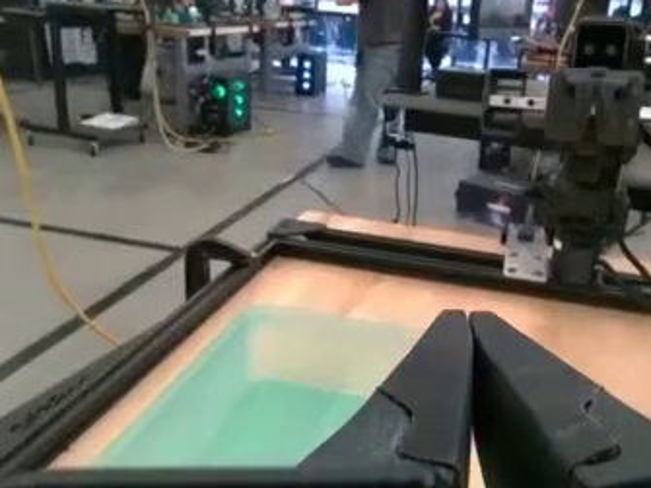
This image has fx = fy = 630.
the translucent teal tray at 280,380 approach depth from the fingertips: 0.347 m.
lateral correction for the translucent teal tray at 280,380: Left.
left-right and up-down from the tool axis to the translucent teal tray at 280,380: 0.118 m to the left, then 0.244 m down.
